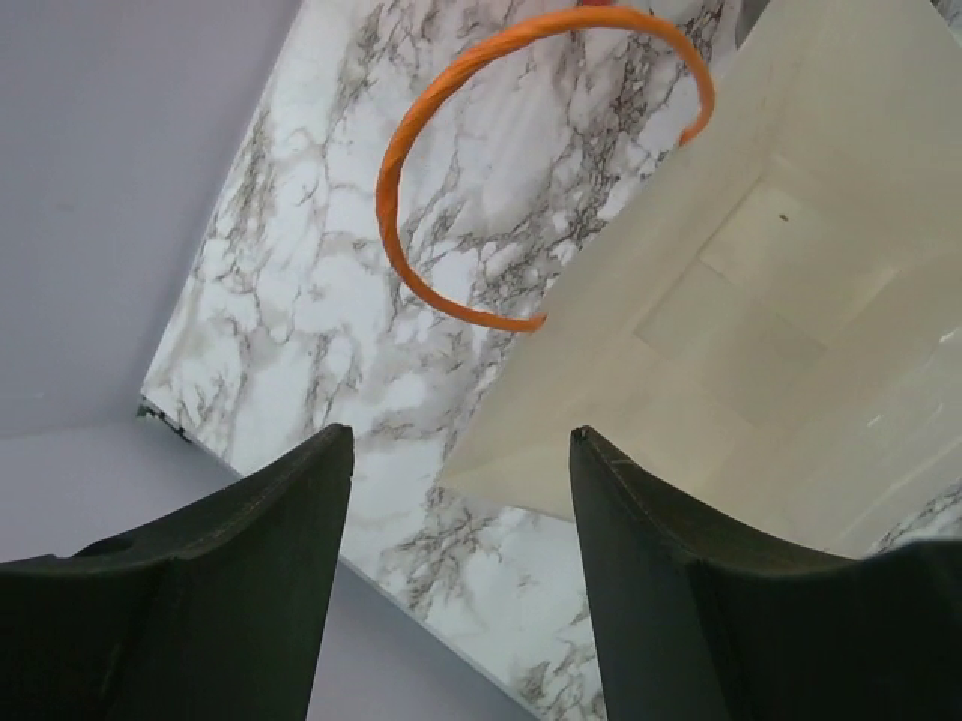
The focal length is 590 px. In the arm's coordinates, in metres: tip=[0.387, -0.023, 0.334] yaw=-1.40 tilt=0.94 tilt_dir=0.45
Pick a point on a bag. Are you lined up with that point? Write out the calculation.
Bag: at (753, 331)
Where the gripper would land if lowered straight down: (625, 397)
Gap right in the picture ≈ 0.090 m
Gap up in the picture ≈ 0.048 m
Picture right, in the arm's axes = (cos(yaw), sin(yaw)) = (cos(-1.40), sin(-1.40)) = (0.170, -0.985)
Picture up, in the arm's axes = (-sin(yaw), cos(yaw)) = (0.985, 0.170)
Move = gap right × picture right + gap up × picture up = 0.090 × (0.170, -0.985) + 0.048 × (0.985, 0.170) = (0.063, -0.080) m
New position = tip + move = (0.387, -0.023) + (0.063, -0.080) = (0.450, -0.103) m
Length of the move = √(0.063² + (-0.080)²) = 0.102 m
Lined up (within 0.02 m)? 0.102 ≥ 0.02, so no
